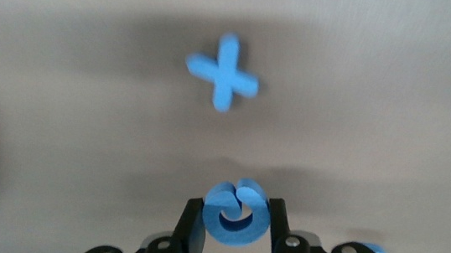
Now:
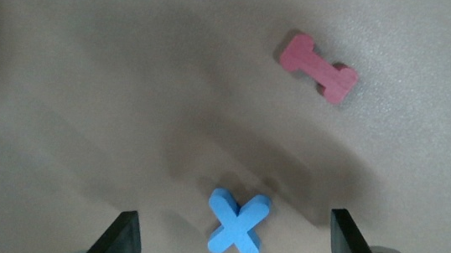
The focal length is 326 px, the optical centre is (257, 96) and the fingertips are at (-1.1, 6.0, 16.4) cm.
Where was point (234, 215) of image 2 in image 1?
[216, 68]
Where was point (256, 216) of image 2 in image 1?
[231, 53]
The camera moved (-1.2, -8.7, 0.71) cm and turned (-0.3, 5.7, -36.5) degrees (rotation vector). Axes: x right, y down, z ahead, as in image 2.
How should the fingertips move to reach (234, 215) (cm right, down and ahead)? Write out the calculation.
Match in image 1: (216, 68)
Lens distortion: small
Without the rotation = (216, 68) rotated by (0.3, -5.7, 36.5) degrees = (210, 37)
Disparity in y = 37 − 215 = -178 px
Pixels from centre = 37 − 96 = -59 px
Depth = (focal length × move down − pixels from centre × move ahead) ÷ disparity = (326 × (-8.7) − (-59) × 0.71) ÷ (-178) = (-2836.2 − (-41.89)) ÷ (-178) = -2794.31 ÷ (-178) = 15.7 cm
Right of the camera = (x − centre x) × depth ÷ focal length = (234 − 257) × 15.7 ÷ 326 = -1.1 cm
Down from the camera = (y − centre y) × depth ÷ focal length = (215 − 96) × 15.7 ÷ 326 = 5.7 cm
From the fingertips = (right, down, depth) − fingertips = (-1.1, 5.7, 15.7) − (-1.1, 6.0, 16.4) = (0.0, -0.3, -0.7) cm
If I closed now, would that point be between the fingertips? yes
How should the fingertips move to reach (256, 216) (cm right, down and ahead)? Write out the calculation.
Match in image 1: (231, 53)
Lens distortion: small
Without the rotation = (231, 53) rotated by (0.3, -5.7, 36.5) degrees = (232, 34)
Disparity in y = 34 − 216 = -182 px
Pixels from centre = 34 − 96 = -62 px
Depth = (focal length × move down − pixels from centre × move ahead) ÷ disparity = (326 × (-8.7) − (-62) × 0.71) ÷ (-182) = (-2836.2 − (-44.02)) ÷ (-182) = -2792.18 ÷ (-182) = 15.3 cm
Right of the camera = (x − centre x) × depth ÷ focal length = (256 − 257) × 15.3 ÷ 326 = 0.0 cm
Down from the camera = (y − centre y) × depth ÷ focal length = (216 − 96) × 15.3 ÷ 326 = 5.6 cm
From the fingertips = (right, down, depth) − fingertips = (0.0, 5.6, 15.3) − (-1.1, 6.0, 16.4) = (1.1, -0.4, -1.1) cm
If I closed now, would that point be between the fingertips? yes
